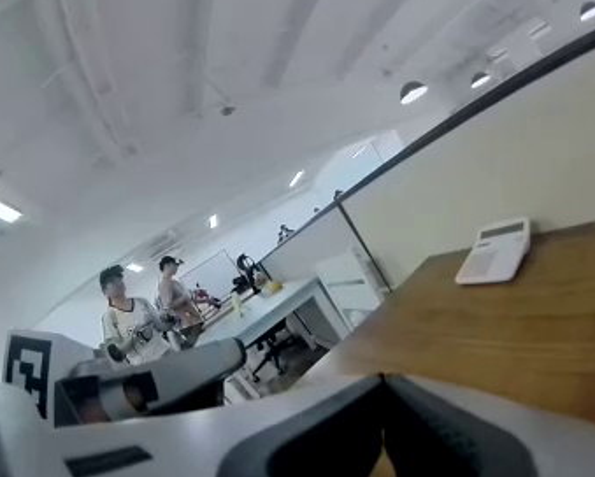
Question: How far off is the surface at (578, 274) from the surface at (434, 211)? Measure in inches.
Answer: Roughly 14.6 inches.

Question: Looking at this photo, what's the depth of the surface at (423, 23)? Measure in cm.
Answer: I'd estimate 337.1 centimetres.

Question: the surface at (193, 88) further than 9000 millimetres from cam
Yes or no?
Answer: No

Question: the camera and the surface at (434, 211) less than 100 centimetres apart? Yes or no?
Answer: Yes

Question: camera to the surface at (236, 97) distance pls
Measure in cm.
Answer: It's roughly 414.2 centimetres from the lens.

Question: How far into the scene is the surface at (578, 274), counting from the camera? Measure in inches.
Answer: I'd estimate 8.1 inches.

